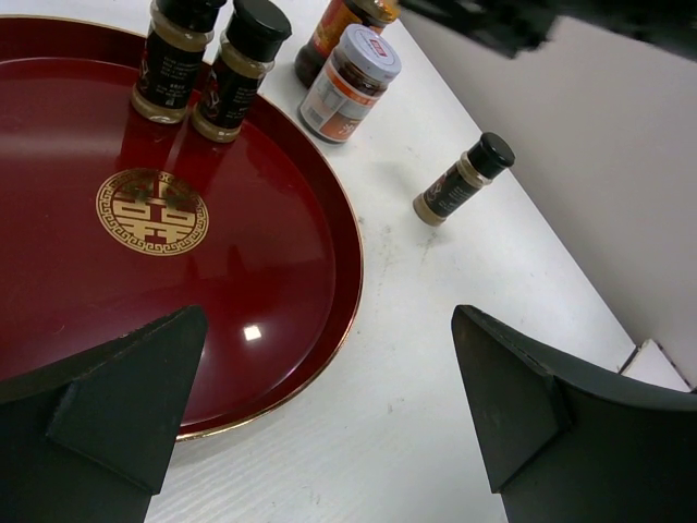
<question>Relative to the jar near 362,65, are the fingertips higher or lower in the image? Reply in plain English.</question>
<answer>The fingertips are lower in the image.</answer>
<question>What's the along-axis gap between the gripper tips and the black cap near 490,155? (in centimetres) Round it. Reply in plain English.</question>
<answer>Along the tool axis, the black cap near 490,155 sits beyond the tool tip by 24 cm.</answer>
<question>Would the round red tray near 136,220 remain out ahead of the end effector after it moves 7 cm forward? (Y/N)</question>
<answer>Y.</answer>
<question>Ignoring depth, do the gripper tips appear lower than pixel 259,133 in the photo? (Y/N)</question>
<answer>Y.</answer>
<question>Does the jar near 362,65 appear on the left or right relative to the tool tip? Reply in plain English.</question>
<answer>To grasp the jar near 362,65, the jaws have to slide right.</answer>
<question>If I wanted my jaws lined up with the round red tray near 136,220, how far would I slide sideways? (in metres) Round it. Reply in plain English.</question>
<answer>Lining my fingers up with the round red tray near 136,220 takes a sideways move of 0.12 m left.</answer>
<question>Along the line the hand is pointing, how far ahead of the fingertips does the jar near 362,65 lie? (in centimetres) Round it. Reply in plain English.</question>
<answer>The jar near 362,65 lies ahead of the gripper tips, along the gripper axis, by 28 cm.</answer>
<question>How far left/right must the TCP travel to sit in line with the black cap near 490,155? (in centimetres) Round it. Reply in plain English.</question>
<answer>The side-to-side move that centers the gripper on the black cap near 490,155 is 14 cm right.</answer>
